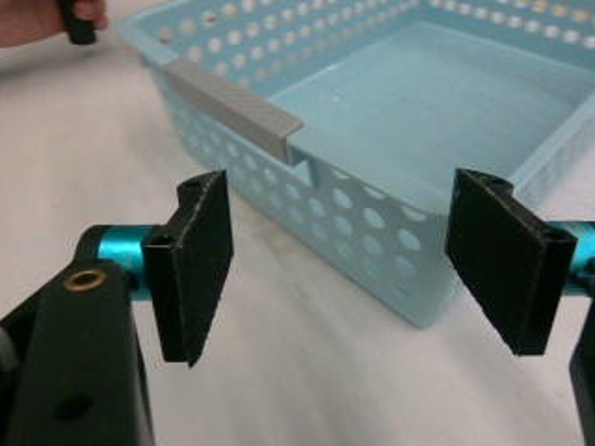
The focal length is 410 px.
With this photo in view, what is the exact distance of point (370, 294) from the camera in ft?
0.603

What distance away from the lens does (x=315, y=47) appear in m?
0.309

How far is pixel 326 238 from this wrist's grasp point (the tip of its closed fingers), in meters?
0.075

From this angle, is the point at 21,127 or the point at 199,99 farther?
the point at 21,127

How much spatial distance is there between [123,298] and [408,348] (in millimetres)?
128

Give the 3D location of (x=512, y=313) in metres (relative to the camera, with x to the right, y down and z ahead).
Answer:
(0.045, 0.019, 0.082)

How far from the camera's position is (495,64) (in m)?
0.321

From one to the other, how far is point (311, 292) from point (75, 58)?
1.147 feet

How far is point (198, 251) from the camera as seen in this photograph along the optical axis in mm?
87

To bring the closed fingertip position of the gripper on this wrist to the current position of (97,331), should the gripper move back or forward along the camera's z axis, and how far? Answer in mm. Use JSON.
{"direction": "back", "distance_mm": 51}

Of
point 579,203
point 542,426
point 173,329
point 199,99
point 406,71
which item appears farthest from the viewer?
point 406,71

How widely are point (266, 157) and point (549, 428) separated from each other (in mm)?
154

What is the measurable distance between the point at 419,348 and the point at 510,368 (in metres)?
0.035

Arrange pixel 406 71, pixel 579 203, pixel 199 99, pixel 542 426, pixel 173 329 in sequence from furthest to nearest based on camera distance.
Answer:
1. pixel 406 71
2. pixel 579 203
3. pixel 199 99
4. pixel 542 426
5. pixel 173 329

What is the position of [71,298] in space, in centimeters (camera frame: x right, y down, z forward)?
(-3.7, 1.2, 6.8)

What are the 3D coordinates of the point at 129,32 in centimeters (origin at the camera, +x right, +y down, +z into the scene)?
(-9.3, -10.6, 22.6)

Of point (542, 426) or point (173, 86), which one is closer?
point (542, 426)

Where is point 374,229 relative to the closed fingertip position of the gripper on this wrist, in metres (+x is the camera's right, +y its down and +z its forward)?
(0.018, -0.004, 0.041)

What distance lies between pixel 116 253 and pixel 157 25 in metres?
0.203

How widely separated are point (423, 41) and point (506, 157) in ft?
0.550

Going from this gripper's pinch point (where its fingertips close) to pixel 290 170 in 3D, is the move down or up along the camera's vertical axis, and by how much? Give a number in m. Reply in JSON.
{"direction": "up", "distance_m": 0.033}

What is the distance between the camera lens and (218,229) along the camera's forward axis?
0.332 ft

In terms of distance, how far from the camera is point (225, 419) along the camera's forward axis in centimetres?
15.2

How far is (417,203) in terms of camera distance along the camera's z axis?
108 millimetres

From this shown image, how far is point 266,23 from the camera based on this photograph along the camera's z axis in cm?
28.1

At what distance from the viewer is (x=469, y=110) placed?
27.8 cm
